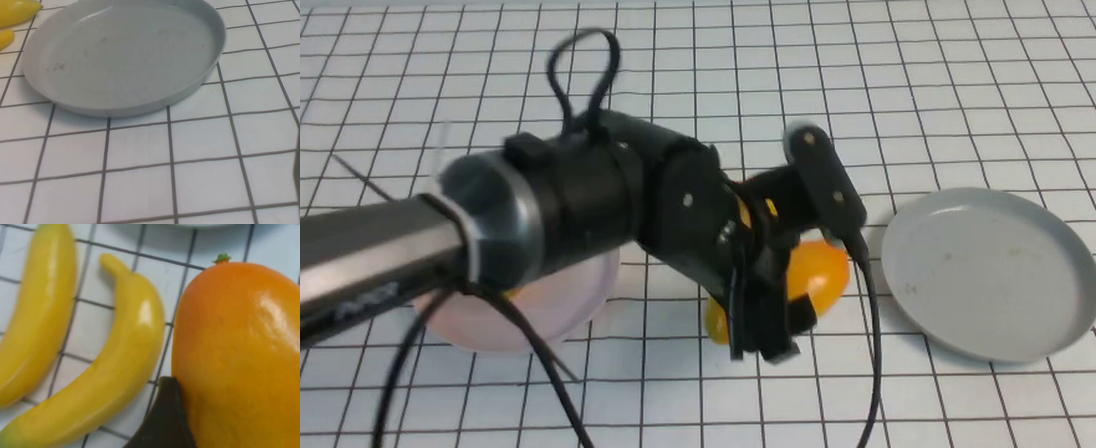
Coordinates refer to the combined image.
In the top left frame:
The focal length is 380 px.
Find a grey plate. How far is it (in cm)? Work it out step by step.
Location: (124, 51)
Edge pixels: (22, 70), (225, 36)
Size in the image = √((225 - 22)² + (70 - 36)²) = 206 px
True size ≈ 18.4 cm
Distance = focal length · true size / size in the image = 380 · 18.4 / 206 = 33.9 cm
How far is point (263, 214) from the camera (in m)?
0.24
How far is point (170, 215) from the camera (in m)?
0.24
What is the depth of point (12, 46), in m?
0.39
